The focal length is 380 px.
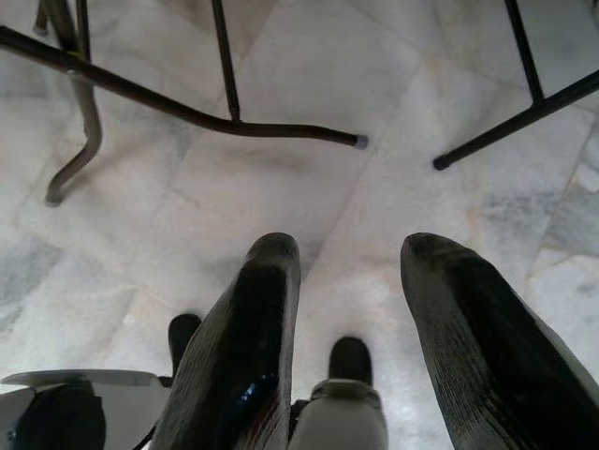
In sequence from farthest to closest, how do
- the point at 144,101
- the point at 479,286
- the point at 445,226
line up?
the point at 445,226
the point at 144,101
the point at 479,286

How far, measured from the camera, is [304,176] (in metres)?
0.711

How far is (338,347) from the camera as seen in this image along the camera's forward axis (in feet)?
2.101

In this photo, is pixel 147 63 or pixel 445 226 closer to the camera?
pixel 445 226

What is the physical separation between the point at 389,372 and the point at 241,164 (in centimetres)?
45.7

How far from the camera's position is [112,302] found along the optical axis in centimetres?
71.1

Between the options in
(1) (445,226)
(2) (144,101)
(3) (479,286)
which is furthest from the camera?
(1) (445,226)

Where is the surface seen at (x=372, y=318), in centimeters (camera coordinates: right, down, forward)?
(12.6, 16.8, 64.7)

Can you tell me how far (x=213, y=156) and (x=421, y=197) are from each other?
401mm

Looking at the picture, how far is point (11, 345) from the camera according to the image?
0.726m

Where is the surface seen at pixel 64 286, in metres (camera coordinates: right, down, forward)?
(-0.459, 0.129, 0.731)

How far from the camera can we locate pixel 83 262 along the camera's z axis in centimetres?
73.4

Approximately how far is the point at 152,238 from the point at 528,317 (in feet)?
2.413

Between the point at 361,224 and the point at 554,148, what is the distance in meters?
0.368

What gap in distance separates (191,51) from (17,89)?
16.41 inches

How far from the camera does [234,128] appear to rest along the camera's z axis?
58.3 cm

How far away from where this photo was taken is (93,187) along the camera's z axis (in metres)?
0.761

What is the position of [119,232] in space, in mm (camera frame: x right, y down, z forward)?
(-352, 24, 735)

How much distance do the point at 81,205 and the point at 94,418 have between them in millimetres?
551

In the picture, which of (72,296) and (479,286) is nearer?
(479,286)

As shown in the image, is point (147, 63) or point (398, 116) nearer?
point (398, 116)

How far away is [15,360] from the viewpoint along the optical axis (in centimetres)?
71.9

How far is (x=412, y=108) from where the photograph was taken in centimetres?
71.2
